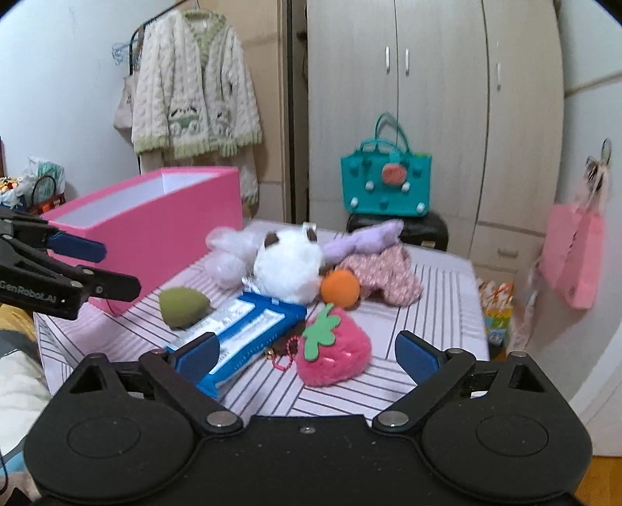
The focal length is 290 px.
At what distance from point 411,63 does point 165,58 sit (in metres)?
0.893

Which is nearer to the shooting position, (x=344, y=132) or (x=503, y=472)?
(x=503, y=472)

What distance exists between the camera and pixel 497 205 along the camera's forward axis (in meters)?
0.947

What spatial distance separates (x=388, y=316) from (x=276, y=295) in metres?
0.119

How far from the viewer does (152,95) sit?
766 mm

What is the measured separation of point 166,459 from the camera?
0.042 metres

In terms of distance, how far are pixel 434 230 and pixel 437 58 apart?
25.82 inches

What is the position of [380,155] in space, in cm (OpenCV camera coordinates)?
(24.6, -38.8, 89.8)

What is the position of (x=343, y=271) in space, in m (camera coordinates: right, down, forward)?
(0.038, 0.001, 0.299)

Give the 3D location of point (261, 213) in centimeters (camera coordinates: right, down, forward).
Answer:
(-23.5, -30.0, 147.1)

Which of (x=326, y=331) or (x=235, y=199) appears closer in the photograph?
(x=326, y=331)

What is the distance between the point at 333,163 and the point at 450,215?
513 mm

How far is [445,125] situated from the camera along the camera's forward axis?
35.06 inches

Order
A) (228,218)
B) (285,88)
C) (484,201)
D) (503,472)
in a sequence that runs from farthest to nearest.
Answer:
(285,88)
(484,201)
(228,218)
(503,472)

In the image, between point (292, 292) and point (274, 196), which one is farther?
point (274, 196)

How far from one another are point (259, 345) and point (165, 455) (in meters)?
0.194

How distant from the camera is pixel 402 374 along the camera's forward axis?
0.225m

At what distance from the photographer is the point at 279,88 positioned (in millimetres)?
1123

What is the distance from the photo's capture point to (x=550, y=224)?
740mm

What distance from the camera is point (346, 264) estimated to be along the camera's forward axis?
31.8cm

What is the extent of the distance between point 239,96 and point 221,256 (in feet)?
3.435

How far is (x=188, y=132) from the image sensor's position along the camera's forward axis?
3.049 feet

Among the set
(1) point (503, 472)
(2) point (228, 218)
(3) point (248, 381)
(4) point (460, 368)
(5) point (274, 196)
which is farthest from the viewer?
(5) point (274, 196)
